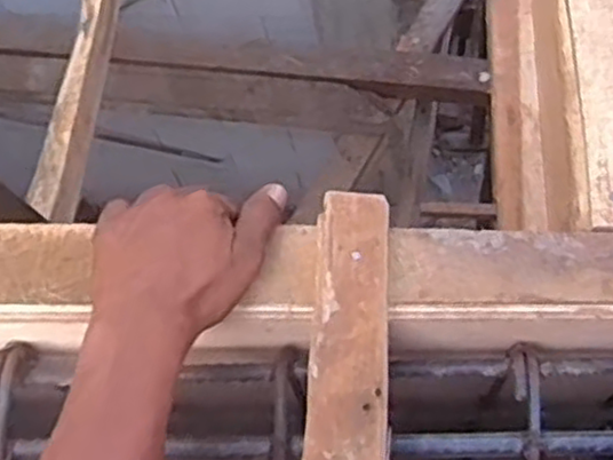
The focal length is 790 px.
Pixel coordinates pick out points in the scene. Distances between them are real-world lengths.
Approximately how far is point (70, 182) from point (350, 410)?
2.011 ft

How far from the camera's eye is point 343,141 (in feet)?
6.845

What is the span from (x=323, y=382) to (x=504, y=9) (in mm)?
704

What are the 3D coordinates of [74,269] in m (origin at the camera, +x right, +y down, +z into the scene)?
(-0.143, 0.023, 0.527)

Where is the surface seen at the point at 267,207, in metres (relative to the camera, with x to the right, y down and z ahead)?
(-0.024, -0.015, 0.511)

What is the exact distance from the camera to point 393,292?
500 millimetres

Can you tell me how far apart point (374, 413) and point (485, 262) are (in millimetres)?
119

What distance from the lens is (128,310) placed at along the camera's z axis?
0.444 m

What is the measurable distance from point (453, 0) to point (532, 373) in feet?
6.229

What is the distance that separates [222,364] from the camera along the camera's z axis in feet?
1.789

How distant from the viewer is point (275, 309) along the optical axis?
50.2cm

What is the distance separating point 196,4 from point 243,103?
2.023 feet

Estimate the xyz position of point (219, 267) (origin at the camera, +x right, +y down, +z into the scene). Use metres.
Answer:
(-0.048, 0.020, 0.468)

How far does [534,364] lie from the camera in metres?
0.500

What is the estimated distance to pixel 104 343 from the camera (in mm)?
434

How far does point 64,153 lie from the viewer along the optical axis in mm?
959

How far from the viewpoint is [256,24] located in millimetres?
2586

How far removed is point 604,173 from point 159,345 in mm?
303
